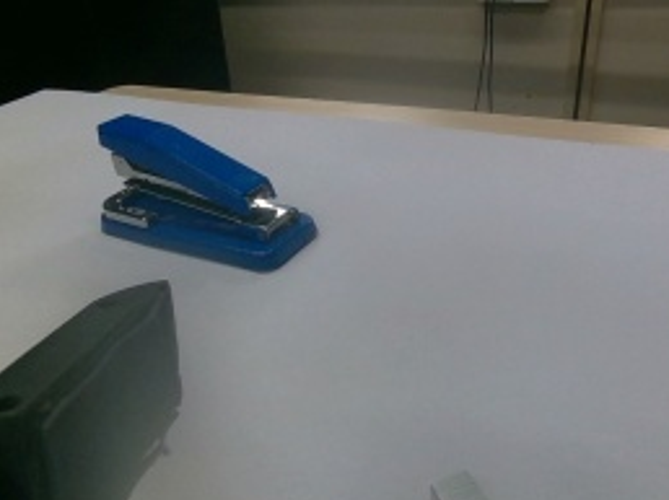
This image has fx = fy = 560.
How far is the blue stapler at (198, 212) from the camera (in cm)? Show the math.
Physical size ≈ 5.8 cm
Edge pixels: (189, 252), (215, 149)
Apparent size = √((215 − 189)² + (252 − 149)²) = 106 px
Depth = focal length × physical size ÷ apparent size = 560 × 5.8 ÷ 106 = 30.6 cm
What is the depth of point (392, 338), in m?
0.242
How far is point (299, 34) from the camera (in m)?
1.610
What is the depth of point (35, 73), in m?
0.951
